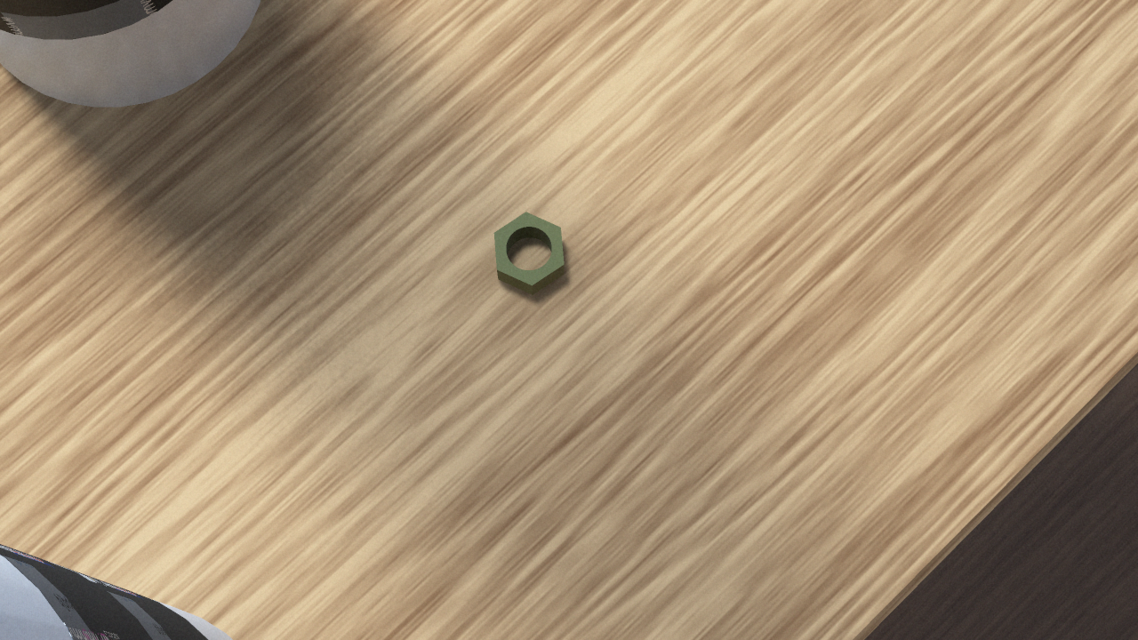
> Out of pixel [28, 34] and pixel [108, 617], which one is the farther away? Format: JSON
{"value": "pixel [28, 34]"}
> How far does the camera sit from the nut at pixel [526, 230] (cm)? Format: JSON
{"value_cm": 38.9}
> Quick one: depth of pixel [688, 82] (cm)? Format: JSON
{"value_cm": 40.5}
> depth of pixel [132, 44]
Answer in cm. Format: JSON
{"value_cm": 37.3}
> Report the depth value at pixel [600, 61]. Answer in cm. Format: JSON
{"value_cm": 40.6}
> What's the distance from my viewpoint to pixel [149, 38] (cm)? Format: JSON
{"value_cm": 37.5}
